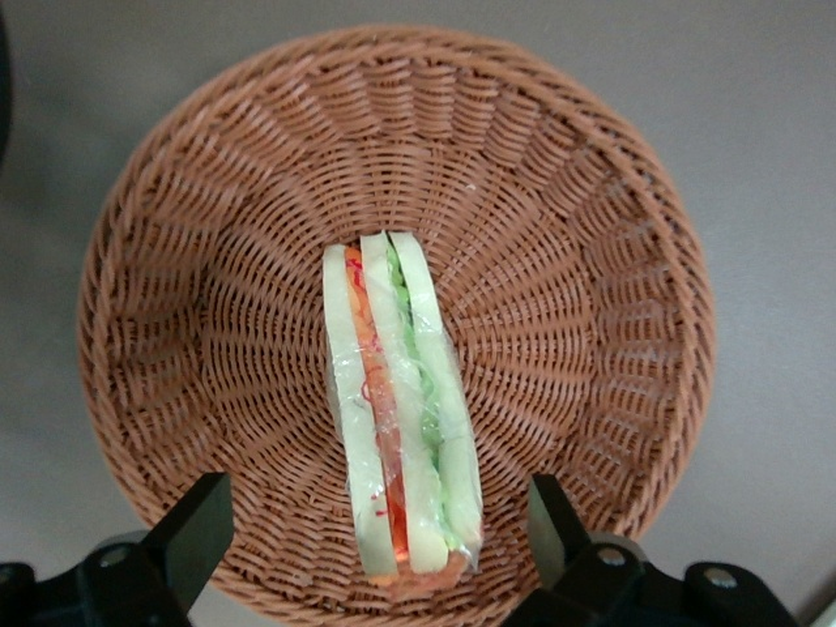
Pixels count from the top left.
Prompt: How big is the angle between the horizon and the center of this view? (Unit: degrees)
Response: 81 degrees

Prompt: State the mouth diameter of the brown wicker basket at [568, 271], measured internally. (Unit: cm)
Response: 26.8 centimetres

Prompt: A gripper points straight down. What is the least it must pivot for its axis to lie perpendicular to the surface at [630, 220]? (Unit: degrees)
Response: 64 degrees

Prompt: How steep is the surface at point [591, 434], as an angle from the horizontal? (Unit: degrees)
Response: 61 degrees

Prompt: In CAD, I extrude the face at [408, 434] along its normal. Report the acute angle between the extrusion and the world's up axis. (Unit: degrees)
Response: 44 degrees

